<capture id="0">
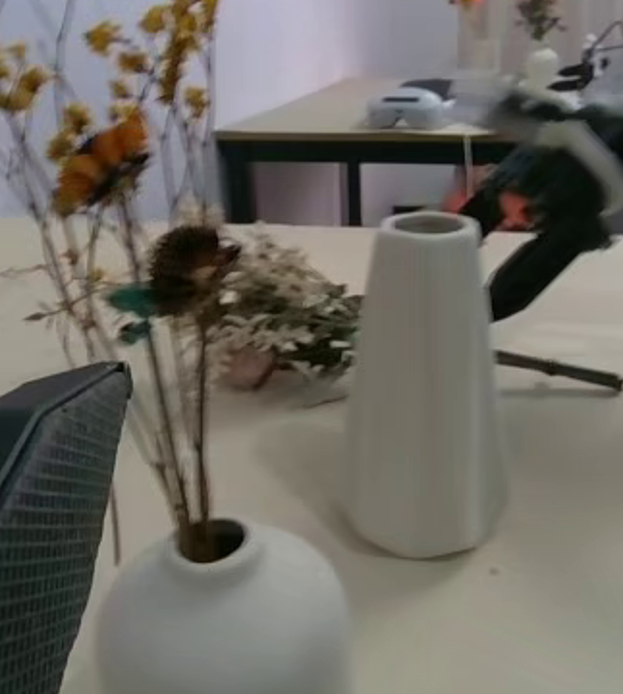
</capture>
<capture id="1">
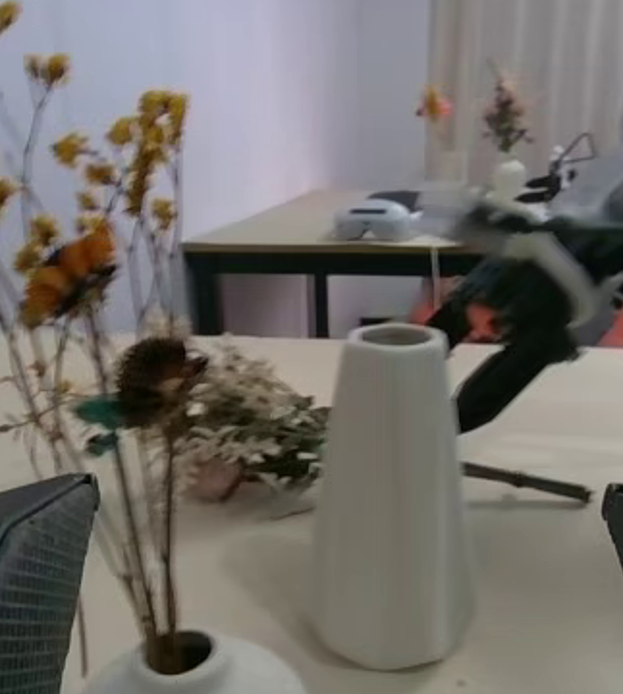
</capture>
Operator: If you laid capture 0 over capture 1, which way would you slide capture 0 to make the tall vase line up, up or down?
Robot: down
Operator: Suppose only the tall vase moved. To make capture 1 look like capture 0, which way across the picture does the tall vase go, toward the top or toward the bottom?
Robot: toward the top
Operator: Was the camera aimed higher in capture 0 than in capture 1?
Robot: no
